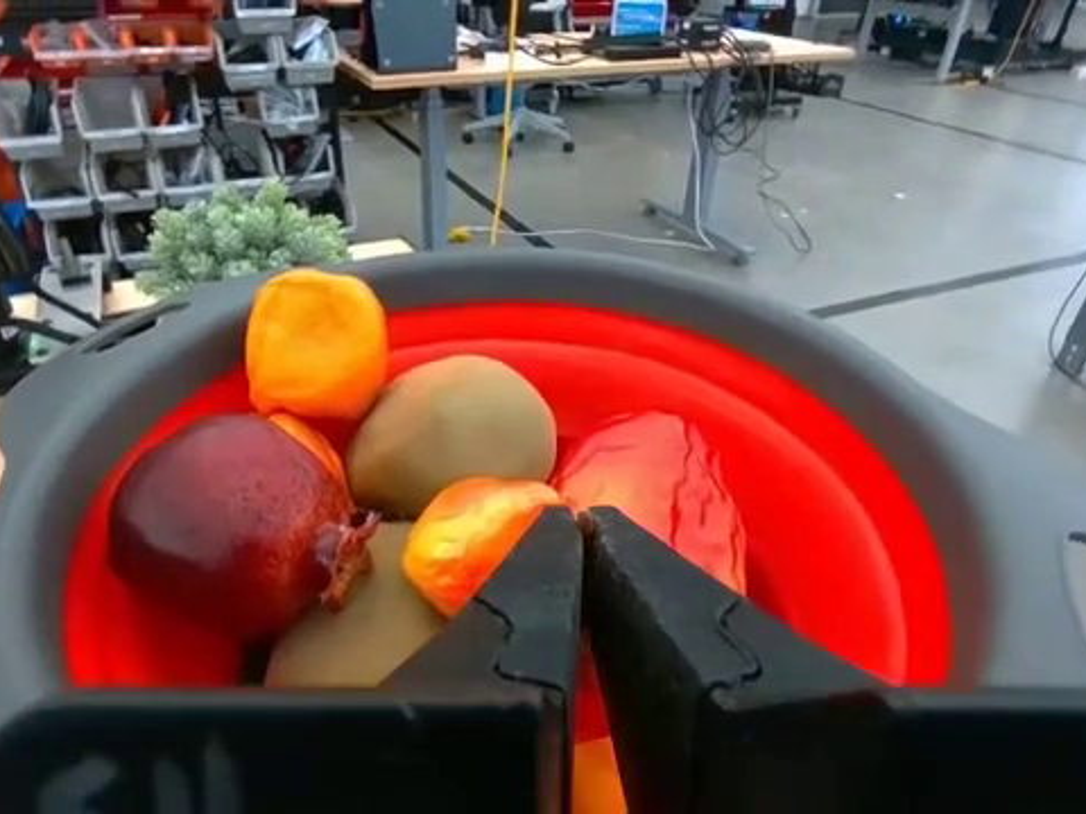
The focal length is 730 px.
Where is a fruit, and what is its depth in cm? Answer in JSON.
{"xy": [238, 527], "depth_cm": 14.0}
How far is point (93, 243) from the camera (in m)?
2.010
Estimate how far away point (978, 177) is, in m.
3.936
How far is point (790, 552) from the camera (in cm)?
18.1
